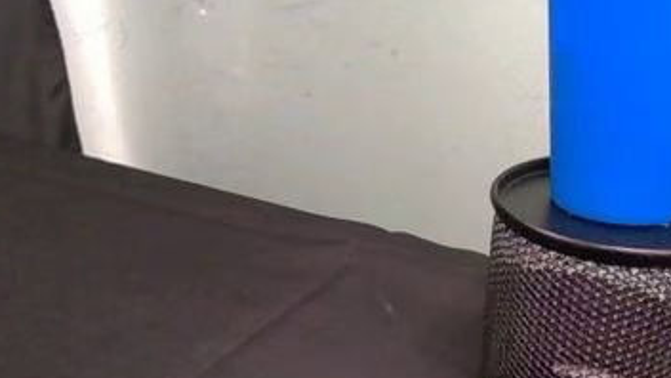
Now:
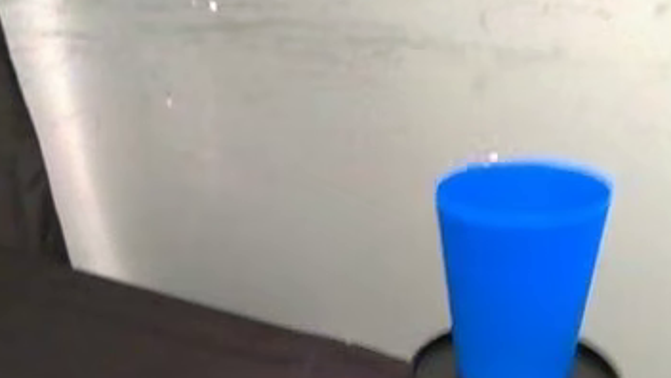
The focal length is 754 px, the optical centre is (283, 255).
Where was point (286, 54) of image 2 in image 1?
out of view
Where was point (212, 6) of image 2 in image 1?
out of view
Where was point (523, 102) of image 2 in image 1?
hidden
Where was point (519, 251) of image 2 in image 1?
out of view
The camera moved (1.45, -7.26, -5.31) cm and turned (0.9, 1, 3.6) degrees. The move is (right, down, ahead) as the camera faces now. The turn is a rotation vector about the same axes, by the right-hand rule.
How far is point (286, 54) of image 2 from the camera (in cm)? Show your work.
Same point in image 1: out of view, so can't triangulate
Depth by eye ≈ 80.8 cm
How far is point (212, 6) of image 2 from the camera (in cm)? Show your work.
Same point in image 1: out of view, so can't triangulate
Depth by eye ≈ 83.5 cm
